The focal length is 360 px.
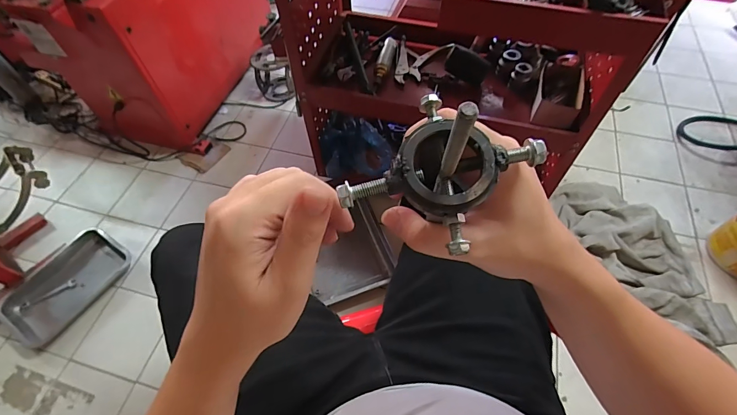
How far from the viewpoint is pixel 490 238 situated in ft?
0.648

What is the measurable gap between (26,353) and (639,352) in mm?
1267

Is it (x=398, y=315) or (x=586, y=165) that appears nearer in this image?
(x=398, y=315)

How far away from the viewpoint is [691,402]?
23.8cm

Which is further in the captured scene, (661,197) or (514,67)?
(661,197)

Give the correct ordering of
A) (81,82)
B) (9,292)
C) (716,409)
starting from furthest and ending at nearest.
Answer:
(81,82)
(9,292)
(716,409)

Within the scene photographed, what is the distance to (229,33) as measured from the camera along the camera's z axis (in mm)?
1277

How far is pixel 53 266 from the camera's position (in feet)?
3.339

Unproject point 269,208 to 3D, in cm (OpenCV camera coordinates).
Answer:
(-4.9, 0.0, 17.6)

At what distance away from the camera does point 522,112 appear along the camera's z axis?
0.878 m

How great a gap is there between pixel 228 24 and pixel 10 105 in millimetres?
843

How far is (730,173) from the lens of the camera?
1.086 metres

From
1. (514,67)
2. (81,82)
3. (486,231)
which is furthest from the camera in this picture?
(81,82)

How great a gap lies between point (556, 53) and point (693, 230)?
2.178 ft

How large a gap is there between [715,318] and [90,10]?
167.4cm

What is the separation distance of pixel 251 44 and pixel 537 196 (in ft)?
4.658

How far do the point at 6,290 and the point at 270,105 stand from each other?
0.941 metres

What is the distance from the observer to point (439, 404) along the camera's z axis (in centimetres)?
30.7

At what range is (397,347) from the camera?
417 mm

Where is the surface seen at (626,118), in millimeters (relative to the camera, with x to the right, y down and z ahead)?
(879, -301, 1220)

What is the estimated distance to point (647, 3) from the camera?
0.497m

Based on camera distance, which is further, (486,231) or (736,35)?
(736,35)

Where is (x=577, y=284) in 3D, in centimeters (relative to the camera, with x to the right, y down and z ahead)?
(12.8, 4.7, 22.0)
